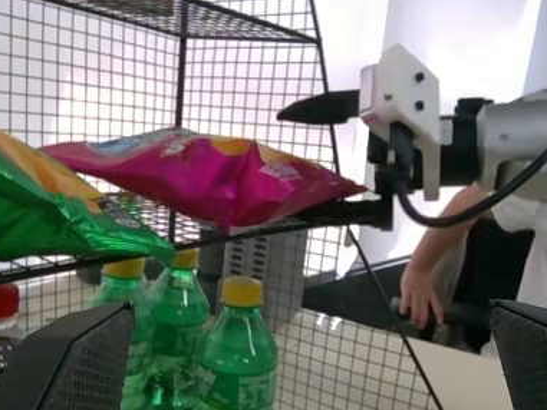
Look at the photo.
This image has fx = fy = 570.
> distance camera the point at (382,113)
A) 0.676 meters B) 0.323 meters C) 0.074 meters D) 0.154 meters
B)
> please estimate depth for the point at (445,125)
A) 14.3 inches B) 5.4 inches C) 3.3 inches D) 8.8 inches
A)
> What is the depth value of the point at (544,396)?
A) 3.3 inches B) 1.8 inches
A)
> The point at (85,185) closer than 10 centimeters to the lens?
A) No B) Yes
A)
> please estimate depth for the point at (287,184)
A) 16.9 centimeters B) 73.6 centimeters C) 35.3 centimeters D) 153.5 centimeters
C)
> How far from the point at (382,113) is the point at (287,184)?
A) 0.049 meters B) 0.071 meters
B)
